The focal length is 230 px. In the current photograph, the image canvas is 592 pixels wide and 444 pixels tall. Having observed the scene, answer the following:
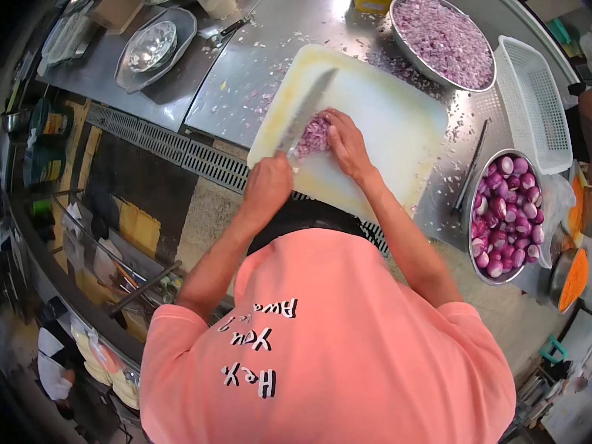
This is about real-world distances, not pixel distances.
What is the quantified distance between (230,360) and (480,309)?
2.811 meters

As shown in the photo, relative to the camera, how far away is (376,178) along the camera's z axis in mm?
401

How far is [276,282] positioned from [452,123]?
57.8cm

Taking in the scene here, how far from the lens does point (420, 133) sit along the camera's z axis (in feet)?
1.443

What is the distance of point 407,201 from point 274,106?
0.365 m

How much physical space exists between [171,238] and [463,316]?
175.9 centimetres

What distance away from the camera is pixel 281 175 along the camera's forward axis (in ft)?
1.178

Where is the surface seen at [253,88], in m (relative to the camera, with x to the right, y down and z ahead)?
(-0.106, -0.316, 0.467)

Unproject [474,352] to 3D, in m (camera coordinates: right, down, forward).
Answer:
(0.184, 0.139, 0.153)

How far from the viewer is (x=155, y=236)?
1.556 m

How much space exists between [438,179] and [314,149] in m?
0.318

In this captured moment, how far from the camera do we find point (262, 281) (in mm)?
290

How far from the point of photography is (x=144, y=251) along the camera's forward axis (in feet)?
5.266

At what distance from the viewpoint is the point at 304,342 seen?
180 mm

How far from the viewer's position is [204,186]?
145.3cm

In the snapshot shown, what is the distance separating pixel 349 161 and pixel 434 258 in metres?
0.231

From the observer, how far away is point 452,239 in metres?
0.524

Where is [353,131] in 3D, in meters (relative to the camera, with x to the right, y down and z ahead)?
(0.106, -0.171, 0.395)
